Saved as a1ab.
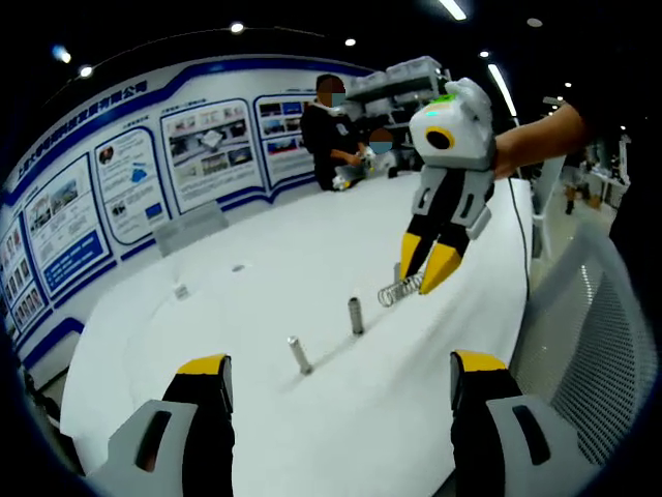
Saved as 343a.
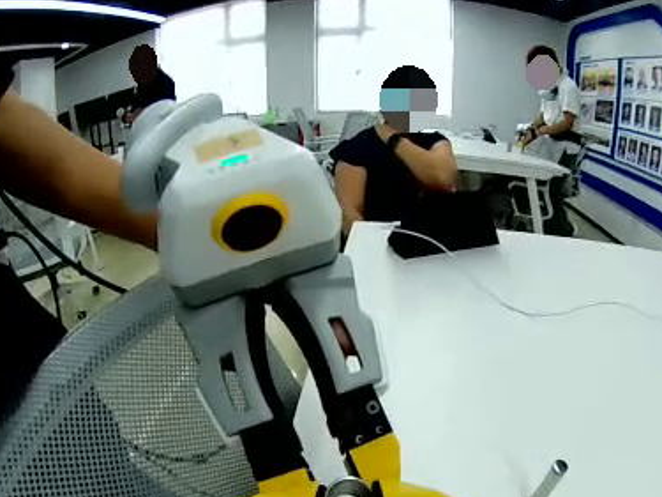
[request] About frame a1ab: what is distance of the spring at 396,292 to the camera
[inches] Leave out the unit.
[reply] 6.8
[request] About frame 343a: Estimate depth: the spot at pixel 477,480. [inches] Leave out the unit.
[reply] 9.2
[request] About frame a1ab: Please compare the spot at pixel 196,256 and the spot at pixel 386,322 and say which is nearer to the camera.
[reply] spot at pixel 386,322
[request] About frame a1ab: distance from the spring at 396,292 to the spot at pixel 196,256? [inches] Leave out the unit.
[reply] 31.9
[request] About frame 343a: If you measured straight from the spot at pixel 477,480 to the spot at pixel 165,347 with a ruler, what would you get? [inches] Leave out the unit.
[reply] 10.4
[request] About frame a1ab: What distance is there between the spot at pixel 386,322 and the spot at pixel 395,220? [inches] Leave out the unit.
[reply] 17.3
